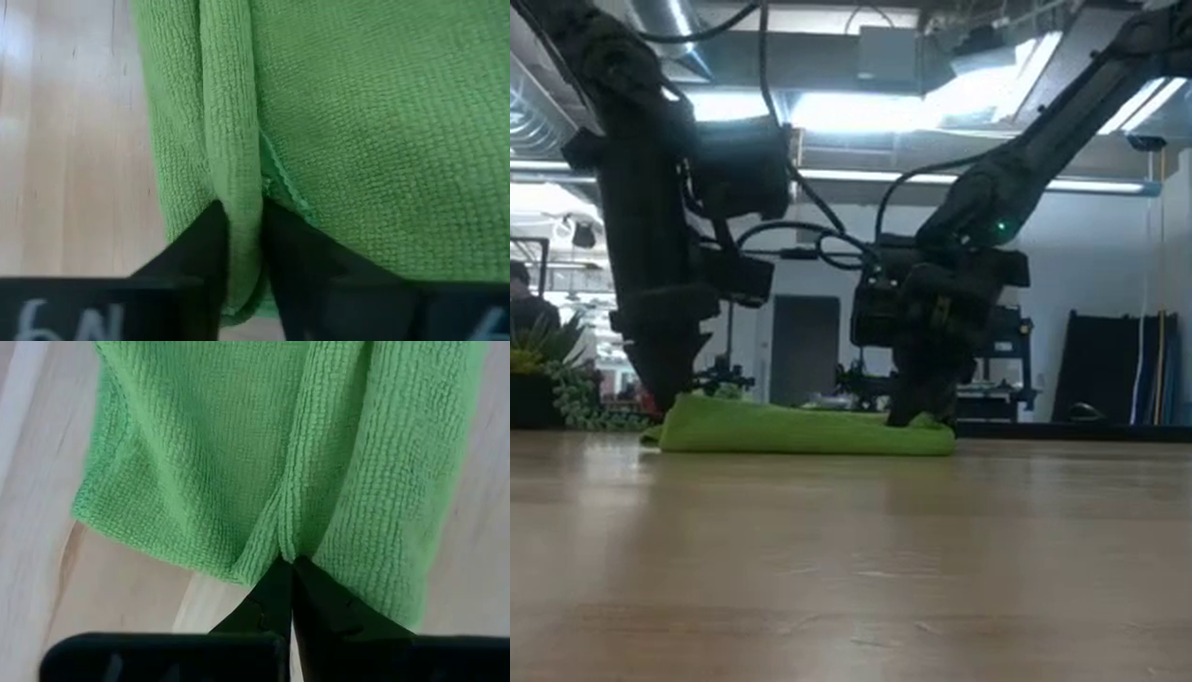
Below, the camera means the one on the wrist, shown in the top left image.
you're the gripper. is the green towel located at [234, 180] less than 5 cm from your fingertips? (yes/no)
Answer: Yes.
